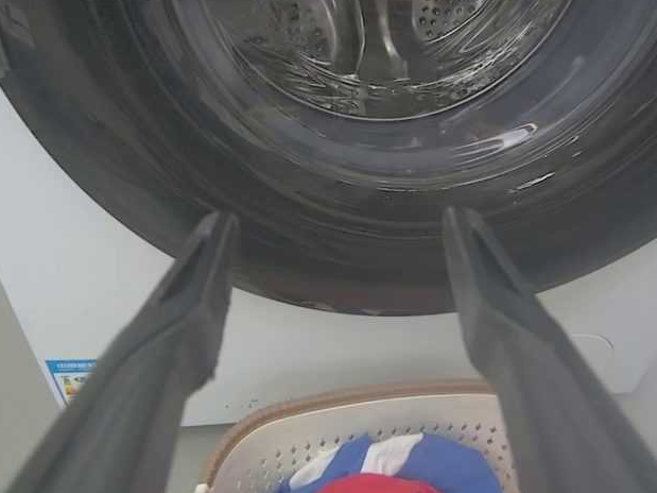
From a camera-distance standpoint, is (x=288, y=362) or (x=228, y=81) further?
(x=288, y=362)

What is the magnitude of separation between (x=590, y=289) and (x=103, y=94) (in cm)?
41.8

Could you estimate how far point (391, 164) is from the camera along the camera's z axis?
375 millimetres

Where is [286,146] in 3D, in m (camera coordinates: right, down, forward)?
(-0.029, -0.069, 0.356)

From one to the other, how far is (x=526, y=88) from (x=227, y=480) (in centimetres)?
37.0

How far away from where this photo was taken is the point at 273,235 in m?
0.36

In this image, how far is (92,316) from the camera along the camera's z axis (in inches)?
17.46

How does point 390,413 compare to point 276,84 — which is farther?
point 390,413

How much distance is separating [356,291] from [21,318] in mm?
273

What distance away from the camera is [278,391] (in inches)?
20.57

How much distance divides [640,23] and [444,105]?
14.1 cm

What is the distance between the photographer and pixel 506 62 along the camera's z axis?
0.37 metres

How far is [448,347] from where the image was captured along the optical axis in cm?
49.6

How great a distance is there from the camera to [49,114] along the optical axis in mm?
290

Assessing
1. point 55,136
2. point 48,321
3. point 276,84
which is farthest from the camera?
point 48,321

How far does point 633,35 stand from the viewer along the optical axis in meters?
0.31

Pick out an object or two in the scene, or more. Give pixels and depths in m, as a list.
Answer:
- door (63, 99): 0.286 m

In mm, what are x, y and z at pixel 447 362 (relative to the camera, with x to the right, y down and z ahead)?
(114, 111, 510)
